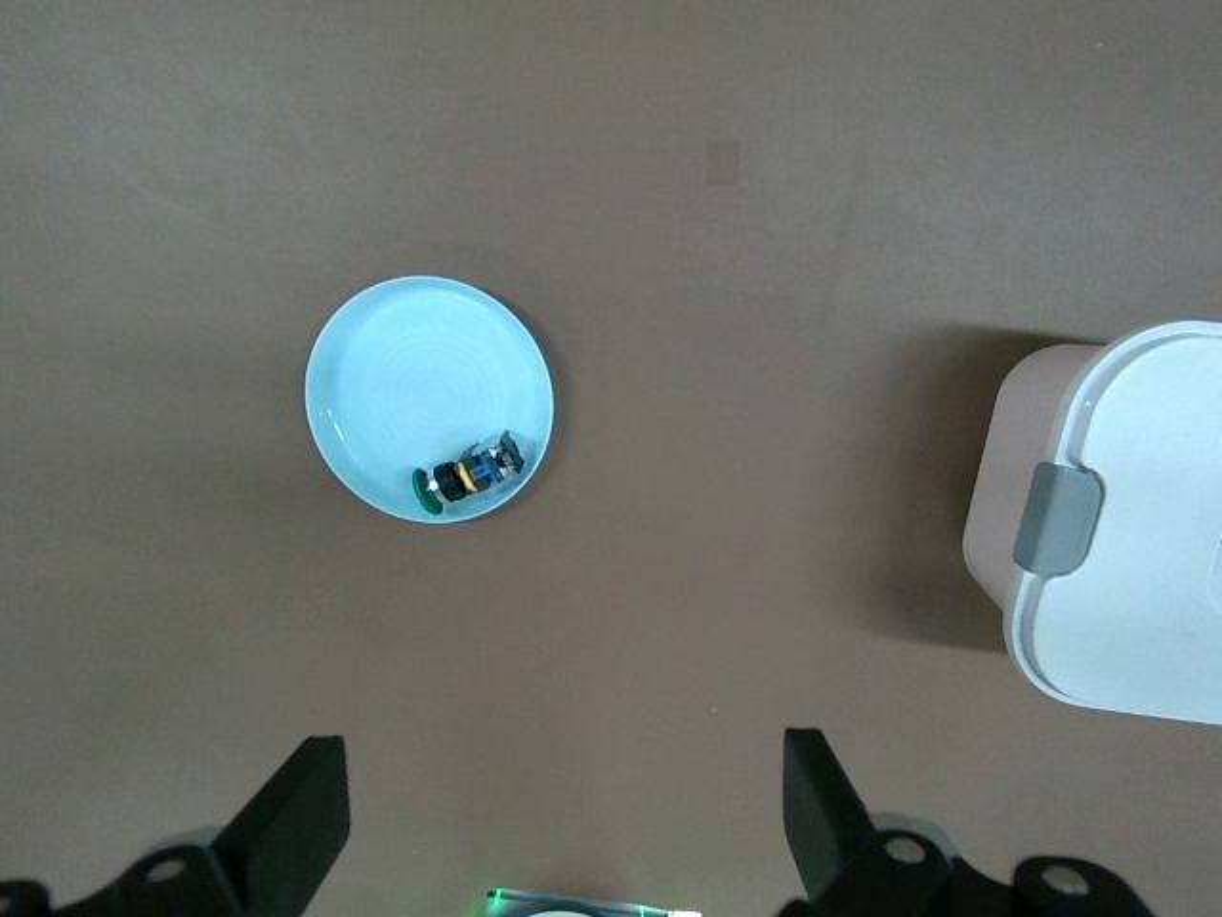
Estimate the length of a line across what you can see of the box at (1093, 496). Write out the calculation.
Physical span ~ 22.0 cm
Endpoints: (1093, 348), (1093, 707)
Apparent span = 707 - 348 = 359 px
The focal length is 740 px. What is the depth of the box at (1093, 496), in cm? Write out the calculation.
Distance = focal length * physical span / apparent span = 740 * 22.0 / 359 = 45.3 cm
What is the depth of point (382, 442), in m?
0.573
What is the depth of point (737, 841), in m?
0.654
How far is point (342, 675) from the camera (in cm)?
62.7
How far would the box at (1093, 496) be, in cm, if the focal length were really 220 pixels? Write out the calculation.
Distance = focal length * physical span / apparent span = 220 * 22.0 / 359 = 13.5 cm
